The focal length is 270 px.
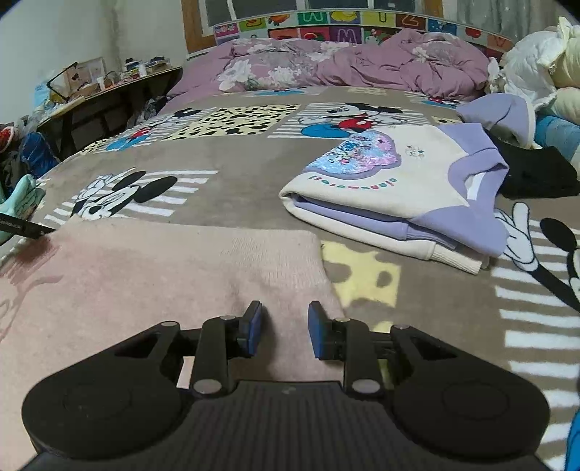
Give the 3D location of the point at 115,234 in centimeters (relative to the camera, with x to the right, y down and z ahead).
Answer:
(-16.7, -0.9, 22.6)

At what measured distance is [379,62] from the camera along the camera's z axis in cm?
90.3

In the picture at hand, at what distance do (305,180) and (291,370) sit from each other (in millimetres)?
158

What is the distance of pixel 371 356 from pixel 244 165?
31.0 centimetres

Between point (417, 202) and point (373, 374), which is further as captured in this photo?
point (417, 202)

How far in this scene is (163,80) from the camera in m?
1.497

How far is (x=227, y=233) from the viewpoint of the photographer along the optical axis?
0.211 meters

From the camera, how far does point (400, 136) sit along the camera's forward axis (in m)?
0.287

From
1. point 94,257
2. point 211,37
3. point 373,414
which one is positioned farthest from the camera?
point 211,37

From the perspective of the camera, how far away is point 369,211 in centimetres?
19.9

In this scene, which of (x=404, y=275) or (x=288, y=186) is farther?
(x=288, y=186)

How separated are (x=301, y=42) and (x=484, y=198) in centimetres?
130.6

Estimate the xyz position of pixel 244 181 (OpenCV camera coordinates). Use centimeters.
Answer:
(-4.8, -7.1, 30.0)

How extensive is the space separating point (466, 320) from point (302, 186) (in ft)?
0.530

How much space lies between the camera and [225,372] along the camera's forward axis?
0.063m

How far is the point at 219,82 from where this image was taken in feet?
3.508

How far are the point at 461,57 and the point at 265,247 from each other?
1175mm

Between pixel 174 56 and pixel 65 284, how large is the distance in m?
1.874

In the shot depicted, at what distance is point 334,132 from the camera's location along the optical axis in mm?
421

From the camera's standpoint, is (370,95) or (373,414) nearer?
(373,414)

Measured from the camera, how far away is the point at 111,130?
1.637 metres

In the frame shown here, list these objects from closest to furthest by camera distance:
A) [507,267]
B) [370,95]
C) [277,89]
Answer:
[507,267] < [370,95] < [277,89]

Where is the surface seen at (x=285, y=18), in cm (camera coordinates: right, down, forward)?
(-0.7, -121.6, 107.9)
